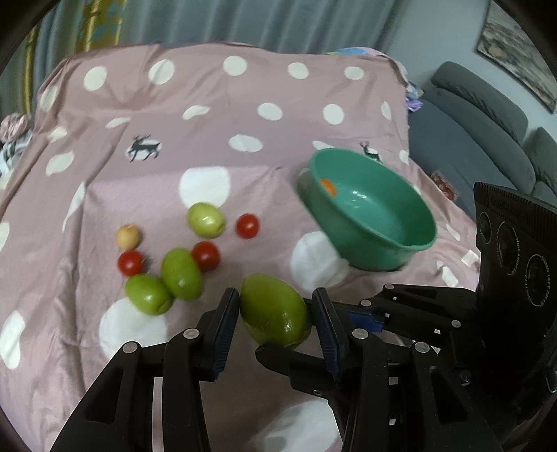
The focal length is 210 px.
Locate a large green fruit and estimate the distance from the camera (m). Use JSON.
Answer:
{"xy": [272, 318], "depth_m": 0.104}

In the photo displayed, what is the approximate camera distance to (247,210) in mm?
265

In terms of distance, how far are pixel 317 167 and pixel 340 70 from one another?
1.734 feet

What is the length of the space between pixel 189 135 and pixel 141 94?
22.5cm

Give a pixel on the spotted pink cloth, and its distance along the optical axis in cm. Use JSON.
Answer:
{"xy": [209, 122], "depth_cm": 40.8}

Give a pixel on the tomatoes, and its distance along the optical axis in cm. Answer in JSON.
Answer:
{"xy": [206, 256], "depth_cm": 19.4}

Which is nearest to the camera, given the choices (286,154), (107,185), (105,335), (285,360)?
(285,360)

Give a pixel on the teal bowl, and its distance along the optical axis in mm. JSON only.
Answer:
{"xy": [369, 257], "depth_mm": 224}

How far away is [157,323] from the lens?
0.513 feet

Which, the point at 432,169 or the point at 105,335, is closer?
the point at 105,335

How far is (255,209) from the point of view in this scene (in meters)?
0.268

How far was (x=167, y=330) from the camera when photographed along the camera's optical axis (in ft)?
0.511

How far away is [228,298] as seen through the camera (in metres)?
0.104

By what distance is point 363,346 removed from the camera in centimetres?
6.8

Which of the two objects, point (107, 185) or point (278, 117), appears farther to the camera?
point (278, 117)

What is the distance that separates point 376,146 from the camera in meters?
0.580

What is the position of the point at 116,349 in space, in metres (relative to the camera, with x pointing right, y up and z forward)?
(-0.135, -0.094, 0.124)

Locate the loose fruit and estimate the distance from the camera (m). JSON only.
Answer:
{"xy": [181, 273], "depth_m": 0.163}

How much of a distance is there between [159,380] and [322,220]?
231 millimetres

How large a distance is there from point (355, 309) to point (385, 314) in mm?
21

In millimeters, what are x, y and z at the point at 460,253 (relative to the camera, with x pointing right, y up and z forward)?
(455, -40, 386)

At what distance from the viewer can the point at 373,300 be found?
0.124 metres
